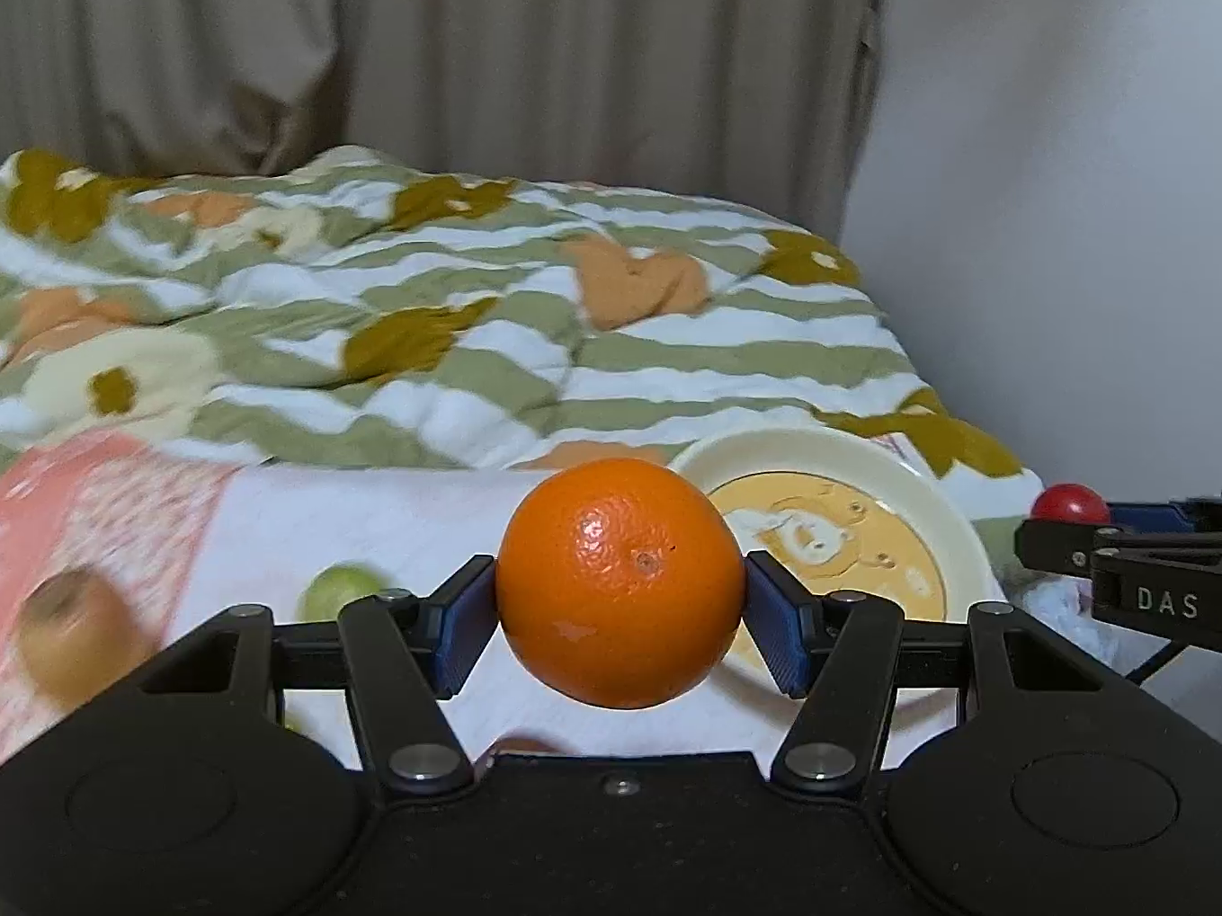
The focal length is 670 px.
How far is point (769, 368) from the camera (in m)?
0.85
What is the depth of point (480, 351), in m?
0.73
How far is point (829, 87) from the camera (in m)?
1.26
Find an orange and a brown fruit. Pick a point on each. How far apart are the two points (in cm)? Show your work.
Orange: at (621, 570), depth ≈ 12.6 cm
Brown fruit: at (76, 635), depth ≈ 20.4 cm
Offset across the image ≈ 24.2 cm
Depth offset = 20.4 - 12.6 = 7.8 cm
Distance = sqrt(offset across the image^2 + depth offset^2) = sqrt(24.2^2 + 7.8^2) = 25.4 cm
